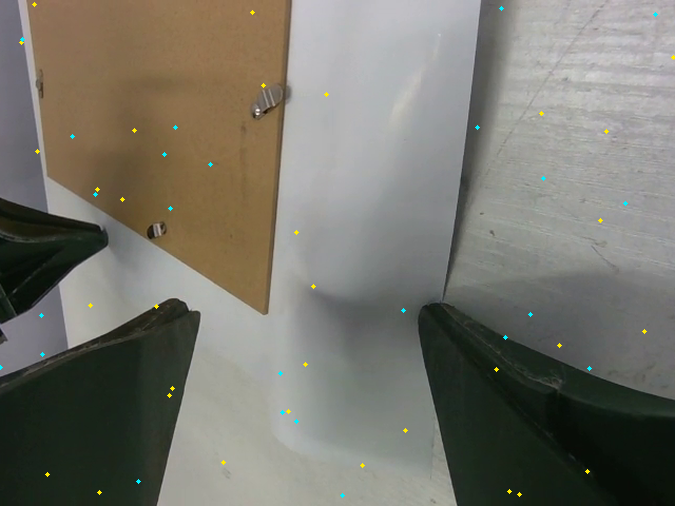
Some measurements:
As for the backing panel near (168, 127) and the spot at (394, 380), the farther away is the backing panel near (168, 127).
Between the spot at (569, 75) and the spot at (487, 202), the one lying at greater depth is the spot at (487, 202).
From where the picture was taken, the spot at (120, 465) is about 93 millimeters away.
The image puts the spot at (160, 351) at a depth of 116 millimeters.
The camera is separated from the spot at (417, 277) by 154 millimeters.
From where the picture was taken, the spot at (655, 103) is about 103 millimeters away.
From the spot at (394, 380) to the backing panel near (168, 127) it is 177 millimeters.
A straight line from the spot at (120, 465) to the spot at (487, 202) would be 114 millimeters long.
